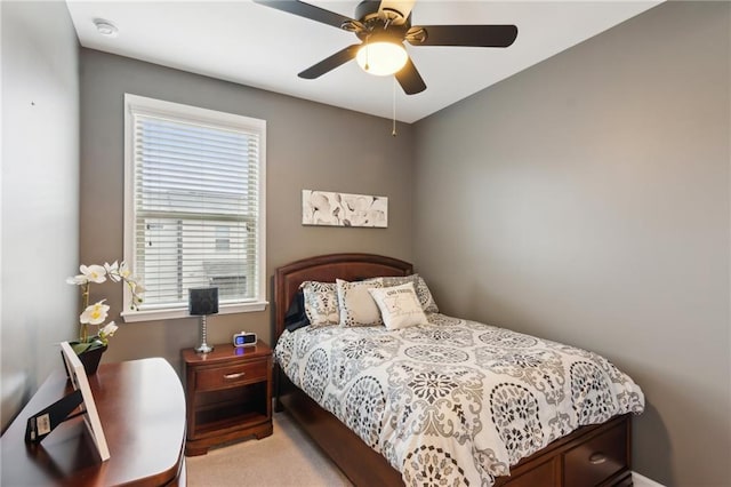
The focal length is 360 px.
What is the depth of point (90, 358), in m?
1.559
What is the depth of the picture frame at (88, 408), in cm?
93.8
